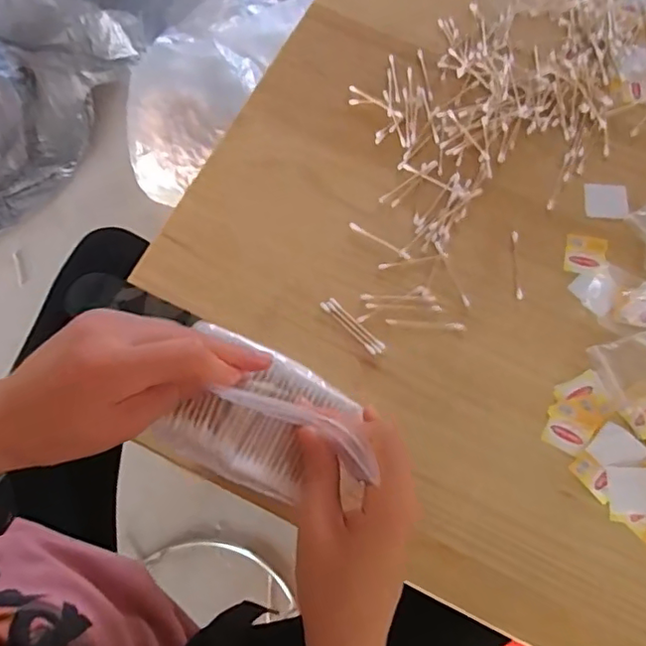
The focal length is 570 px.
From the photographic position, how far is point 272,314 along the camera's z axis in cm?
53.8

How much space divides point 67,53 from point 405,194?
40.21 inches

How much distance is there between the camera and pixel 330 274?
21.90 inches

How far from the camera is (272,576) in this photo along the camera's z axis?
1000mm

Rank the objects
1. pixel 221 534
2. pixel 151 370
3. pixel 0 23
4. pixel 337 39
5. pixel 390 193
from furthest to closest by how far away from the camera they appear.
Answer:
pixel 0 23 → pixel 221 534 → pixel 337 39 → pixel 390 193 → pixel 151 370

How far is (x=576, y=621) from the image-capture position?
0.457 meters

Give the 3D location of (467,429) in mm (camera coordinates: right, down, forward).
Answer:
(132, 96, 509)

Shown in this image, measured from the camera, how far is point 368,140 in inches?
24.19

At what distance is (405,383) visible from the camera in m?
0.524

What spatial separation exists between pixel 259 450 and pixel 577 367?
0.332m

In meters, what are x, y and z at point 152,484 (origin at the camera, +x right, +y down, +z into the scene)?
(-0.311, 0.295, 1.049)

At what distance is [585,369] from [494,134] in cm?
26.7

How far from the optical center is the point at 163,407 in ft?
1.018

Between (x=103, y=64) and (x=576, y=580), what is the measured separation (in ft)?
4.344

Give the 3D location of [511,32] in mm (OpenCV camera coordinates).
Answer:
(218, -335, 644)

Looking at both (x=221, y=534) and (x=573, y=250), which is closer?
(x=573, y=250)

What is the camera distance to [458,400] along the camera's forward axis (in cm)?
51.5

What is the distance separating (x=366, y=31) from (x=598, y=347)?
0.437 m

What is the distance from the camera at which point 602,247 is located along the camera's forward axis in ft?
1.824

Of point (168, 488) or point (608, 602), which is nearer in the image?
point (608, 602)

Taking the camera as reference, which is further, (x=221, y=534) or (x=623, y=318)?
(x=221, y=534)

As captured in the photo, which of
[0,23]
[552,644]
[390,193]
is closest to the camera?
[552,644]

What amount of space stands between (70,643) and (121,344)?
238 millimetres
